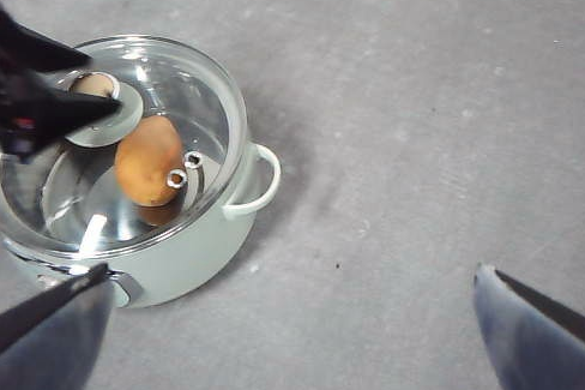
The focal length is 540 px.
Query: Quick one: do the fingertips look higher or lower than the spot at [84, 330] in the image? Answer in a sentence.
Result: In the image, the fingertips appear higher than the spot at [84, 330].
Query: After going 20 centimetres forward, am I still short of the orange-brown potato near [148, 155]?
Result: Yep.
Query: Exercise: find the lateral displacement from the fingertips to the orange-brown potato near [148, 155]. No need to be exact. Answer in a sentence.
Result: The off-center distance of the orange-brown potato near [148, 155] from the gripper centerline is 14 centimetres left.
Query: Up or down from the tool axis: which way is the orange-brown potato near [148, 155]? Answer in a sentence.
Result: In the gripper frame, pointing straight at the orange-brown potato near [148, 155] requires the gripper to move down.
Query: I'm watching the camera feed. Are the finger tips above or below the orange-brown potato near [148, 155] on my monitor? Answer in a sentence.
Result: In the image, the finger tips are below the orange-brown potato near [148, 155].
